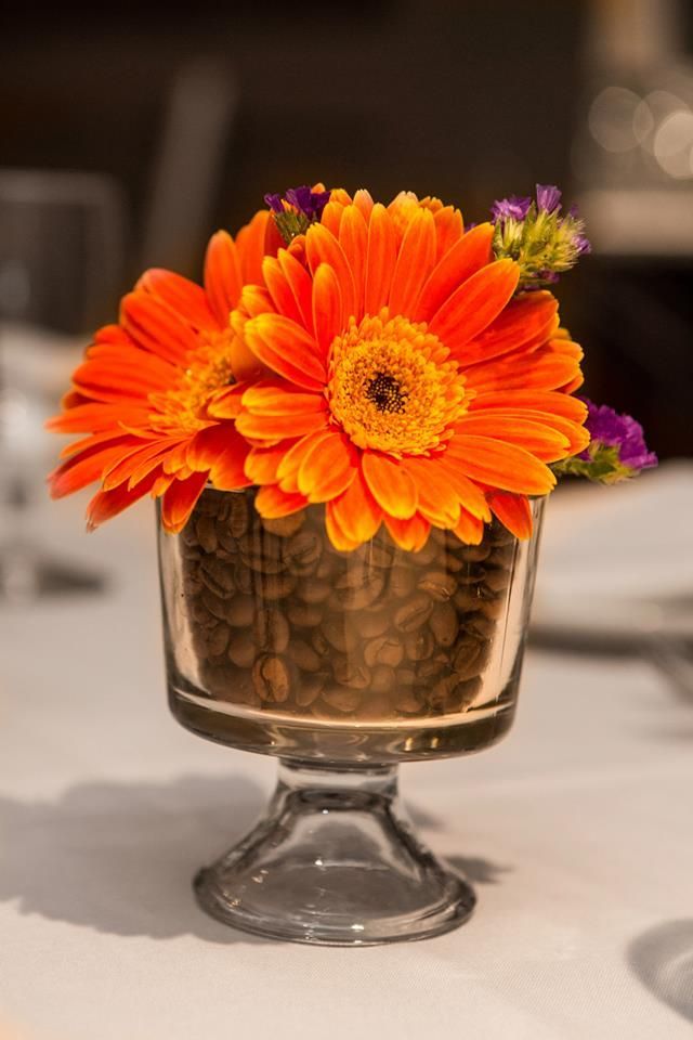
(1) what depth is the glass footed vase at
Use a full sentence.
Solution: The scene depth at the glass footed vase is 62.7 cm.
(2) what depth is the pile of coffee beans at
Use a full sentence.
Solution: The scene depth at the pile of coffee beans is 62.4 cm.
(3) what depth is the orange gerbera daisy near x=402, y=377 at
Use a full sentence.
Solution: The scene depth at the orange gerbera daisy near x=402, y=377 is 62.6 cm.
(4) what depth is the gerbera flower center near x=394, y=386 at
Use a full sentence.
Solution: The scene depth at the gerbera flower center near x=394, y=386 is 62.6 cm.
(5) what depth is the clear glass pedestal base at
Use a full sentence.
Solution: The scene depth at the clear glass pedestal base is 66.8 cm.
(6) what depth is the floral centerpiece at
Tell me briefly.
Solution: The scene depth at the floral centerpiece is 60.4 cm.
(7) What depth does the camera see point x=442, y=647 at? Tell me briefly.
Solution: The distance from the camera to point x=442, y=647 is 63.3 cm.
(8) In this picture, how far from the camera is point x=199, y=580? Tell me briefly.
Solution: The image puts point x=199, y=580 at a depth of 64.8 cm.
